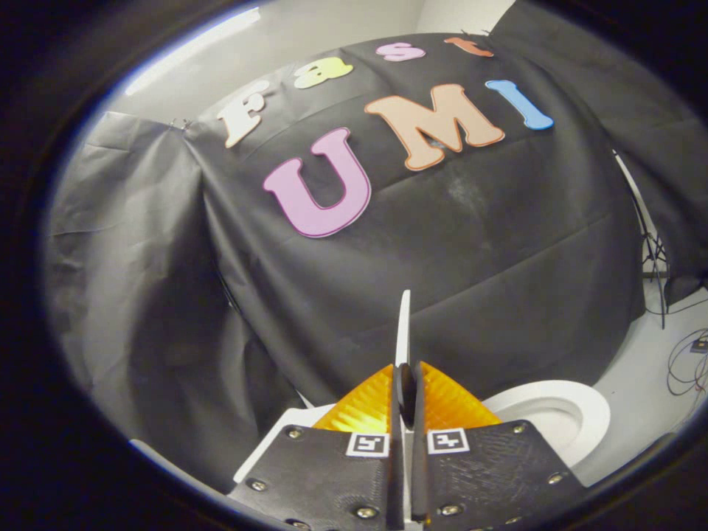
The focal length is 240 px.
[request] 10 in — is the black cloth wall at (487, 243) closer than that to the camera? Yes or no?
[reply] No
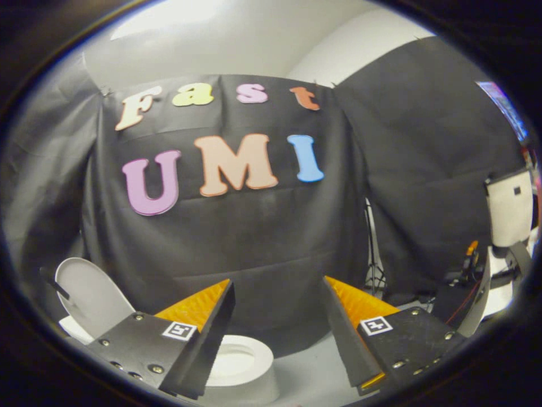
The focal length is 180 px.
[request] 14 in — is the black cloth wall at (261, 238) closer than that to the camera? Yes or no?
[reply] No
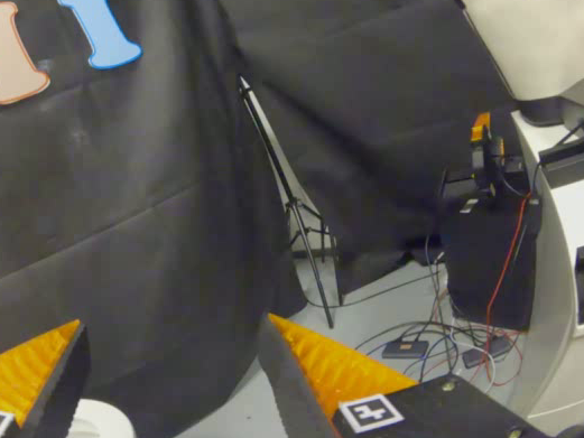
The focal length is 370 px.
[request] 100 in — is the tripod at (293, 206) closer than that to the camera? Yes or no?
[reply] Yes
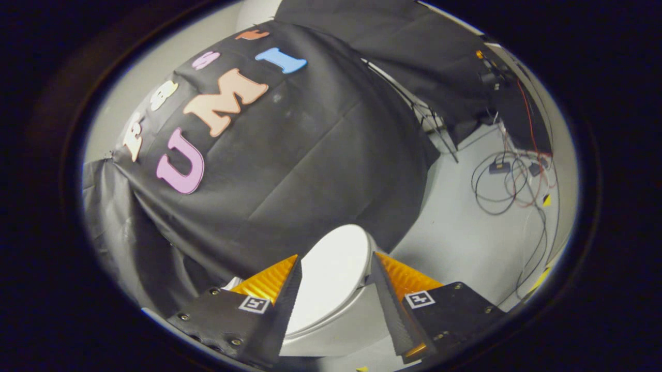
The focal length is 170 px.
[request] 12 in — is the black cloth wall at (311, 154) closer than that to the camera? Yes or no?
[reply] No
